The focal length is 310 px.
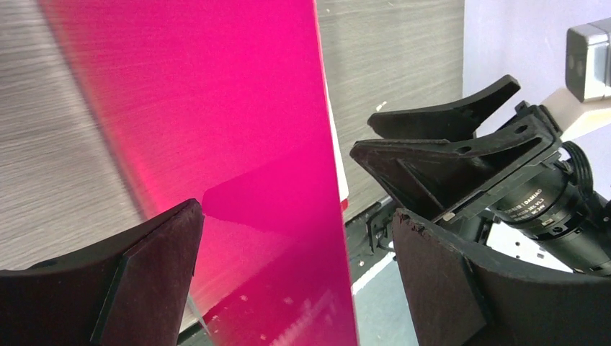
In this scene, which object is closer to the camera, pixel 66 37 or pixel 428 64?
pixel 66 37

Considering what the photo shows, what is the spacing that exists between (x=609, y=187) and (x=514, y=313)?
74.1cm

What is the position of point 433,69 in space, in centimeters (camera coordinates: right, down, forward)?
(23.3, -18.9, 56.4)

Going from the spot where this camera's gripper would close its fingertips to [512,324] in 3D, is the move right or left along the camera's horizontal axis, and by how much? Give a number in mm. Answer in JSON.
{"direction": "right", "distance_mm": 47}

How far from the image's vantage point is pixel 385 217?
529 millimetres

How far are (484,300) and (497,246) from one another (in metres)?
0.439

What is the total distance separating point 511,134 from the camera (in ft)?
0.609

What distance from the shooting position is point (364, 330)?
0.562 meters

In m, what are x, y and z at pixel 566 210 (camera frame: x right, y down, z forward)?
(0.184, 0.026, 0.217)

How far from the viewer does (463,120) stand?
26.4 centimetres

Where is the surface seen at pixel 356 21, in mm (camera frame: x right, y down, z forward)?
(68, -203, 414)

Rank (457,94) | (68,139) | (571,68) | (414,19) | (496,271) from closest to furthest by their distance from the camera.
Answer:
(496,271) → (571,68) → (68,139) → (414,19) → (457,94)

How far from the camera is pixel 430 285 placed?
10.4cm

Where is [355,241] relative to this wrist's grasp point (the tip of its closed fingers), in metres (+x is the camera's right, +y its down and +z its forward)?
(0.083, 0.091, 0.349)

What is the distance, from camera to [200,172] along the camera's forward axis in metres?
0.305

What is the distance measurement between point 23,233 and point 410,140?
0.293 meters

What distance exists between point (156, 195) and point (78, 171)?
2.46 inches

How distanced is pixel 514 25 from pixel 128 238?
723 mm

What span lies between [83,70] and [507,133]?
30.0 cm

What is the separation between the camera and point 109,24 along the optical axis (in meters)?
0.238

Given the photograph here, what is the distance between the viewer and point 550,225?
222mm

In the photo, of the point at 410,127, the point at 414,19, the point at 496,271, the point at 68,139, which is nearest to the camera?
the point at 496,271

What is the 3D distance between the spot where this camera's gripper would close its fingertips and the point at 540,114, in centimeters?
17.8

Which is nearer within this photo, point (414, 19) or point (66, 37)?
point (66, 37)

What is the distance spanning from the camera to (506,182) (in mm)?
198

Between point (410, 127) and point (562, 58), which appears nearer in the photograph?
point (410, 127)

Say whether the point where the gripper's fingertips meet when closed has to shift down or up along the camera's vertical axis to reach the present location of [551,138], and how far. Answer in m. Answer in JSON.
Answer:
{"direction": "up", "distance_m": 0.039}
